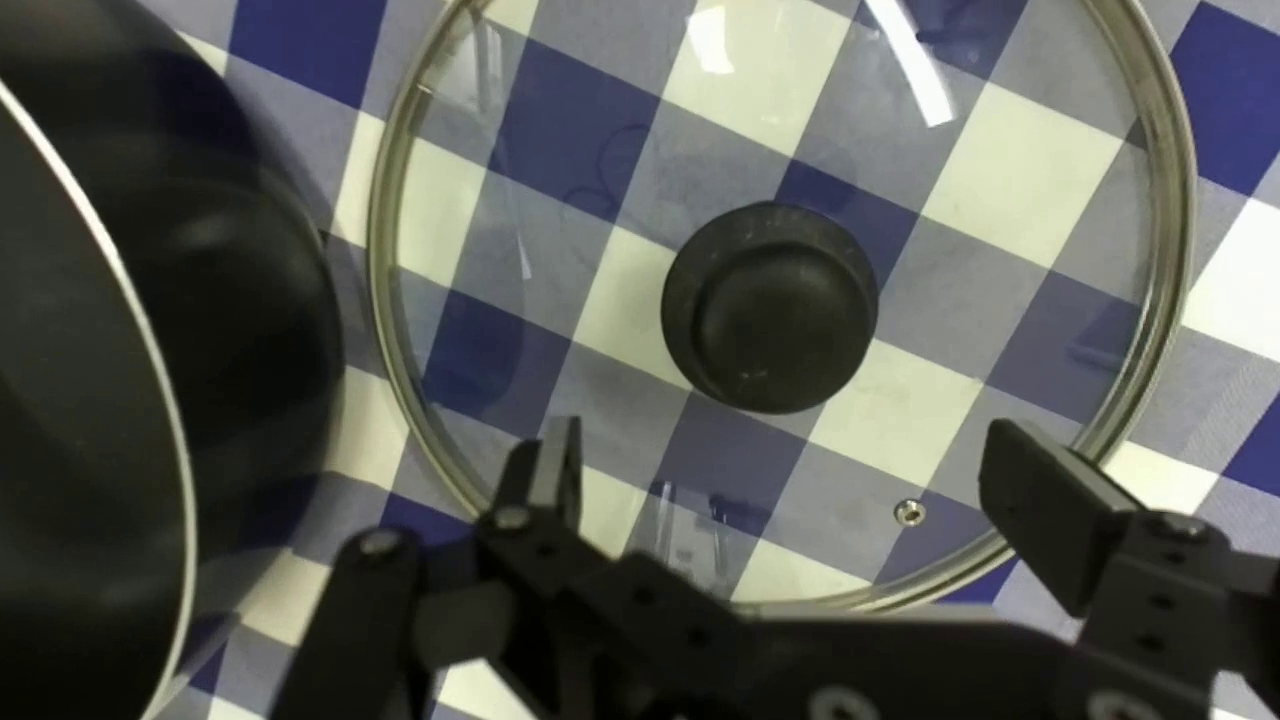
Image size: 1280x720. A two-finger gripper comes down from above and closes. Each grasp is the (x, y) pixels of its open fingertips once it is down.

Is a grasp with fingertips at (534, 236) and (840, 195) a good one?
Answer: No

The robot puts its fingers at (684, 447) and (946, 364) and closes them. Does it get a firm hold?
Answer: No

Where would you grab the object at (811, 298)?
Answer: [[632, 349], [903, 241]]

